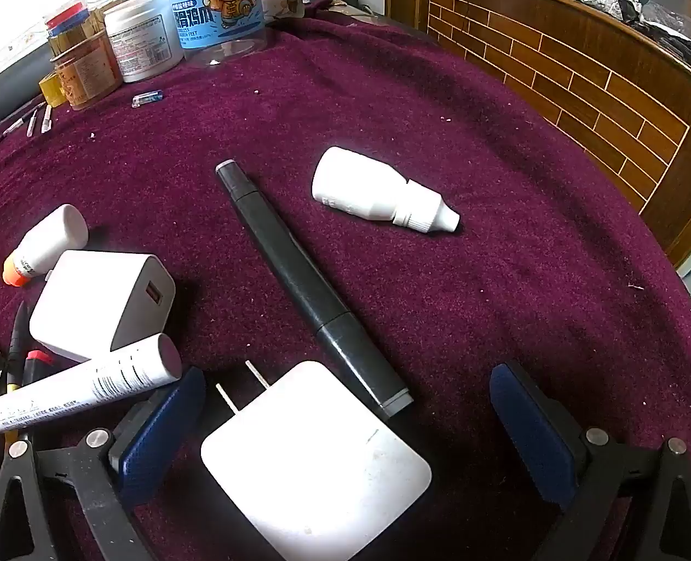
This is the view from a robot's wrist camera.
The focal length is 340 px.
**What's the range from the camera to point (310, 374), in millimeters?**
approximately 91 millimetres

**Which of point (321, 486) and point (622, 162) is at the front, depth-wise?**
point (321, 486)

**Can you tell me which is farther away, point (588, 75) or point (498, 397)?**
point (588, 75)

**what depth is point (523, 354) at
I need it in millimeters.**
approximately 114 millimetres

